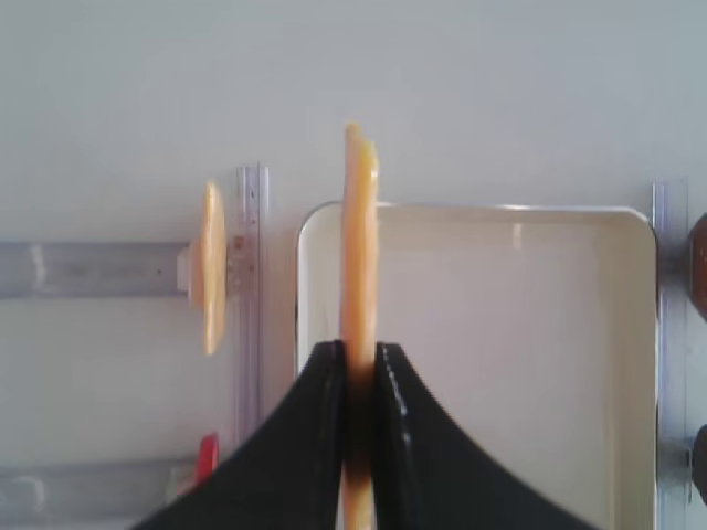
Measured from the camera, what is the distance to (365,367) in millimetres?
103

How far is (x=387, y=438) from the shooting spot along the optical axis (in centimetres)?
8.8

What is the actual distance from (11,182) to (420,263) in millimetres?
260

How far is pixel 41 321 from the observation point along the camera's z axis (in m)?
0.328

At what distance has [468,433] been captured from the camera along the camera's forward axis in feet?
1.243

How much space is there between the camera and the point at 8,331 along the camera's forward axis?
1.066ft

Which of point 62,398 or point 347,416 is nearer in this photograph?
point 347,416

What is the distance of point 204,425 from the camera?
0.345 meters

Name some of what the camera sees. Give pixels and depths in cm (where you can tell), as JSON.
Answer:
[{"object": "cream tray", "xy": [507, 330], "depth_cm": 38.4}, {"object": "pale orange cheese slice", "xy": [360, 244]}]

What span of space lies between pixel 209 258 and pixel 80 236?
12.6cm

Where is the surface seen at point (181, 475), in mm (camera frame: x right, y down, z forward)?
(-108, 145, 340)

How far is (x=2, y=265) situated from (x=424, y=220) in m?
0.264

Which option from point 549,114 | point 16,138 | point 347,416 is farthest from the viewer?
point 549,114

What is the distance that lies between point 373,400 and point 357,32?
313mm

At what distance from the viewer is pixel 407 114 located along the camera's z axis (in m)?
0.371

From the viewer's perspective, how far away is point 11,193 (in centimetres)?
32.6

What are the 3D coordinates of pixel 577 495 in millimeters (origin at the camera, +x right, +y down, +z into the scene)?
(161, 183, 394)

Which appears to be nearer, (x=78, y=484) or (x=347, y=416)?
(x=347, y=416)
